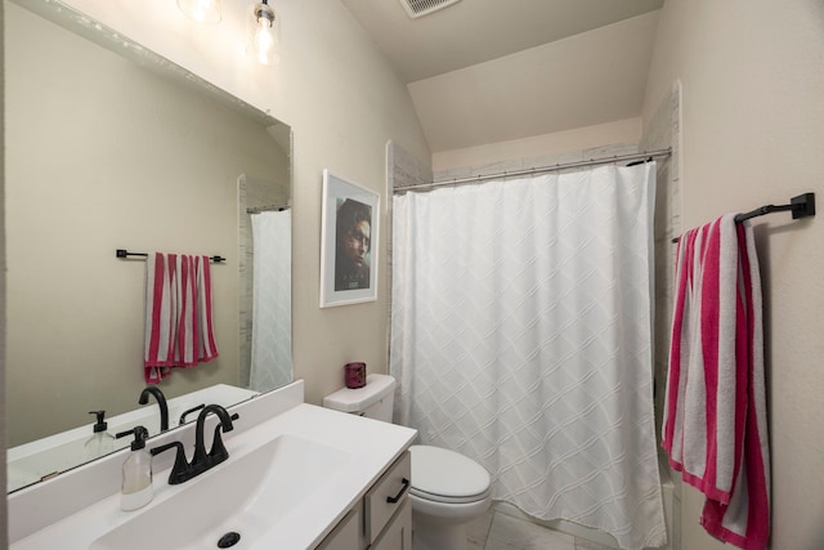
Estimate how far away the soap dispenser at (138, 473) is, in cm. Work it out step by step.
Edges: (136, 426), (136, 510)
Real size ≈ 18.9 cm
Size in pixels = 510 - 426 = 84 px
Focal length ≈ 320 px
Distance from the camera = focal length × real size / size in pixels = 320 × 18.9 / 84 = 72.0 cm
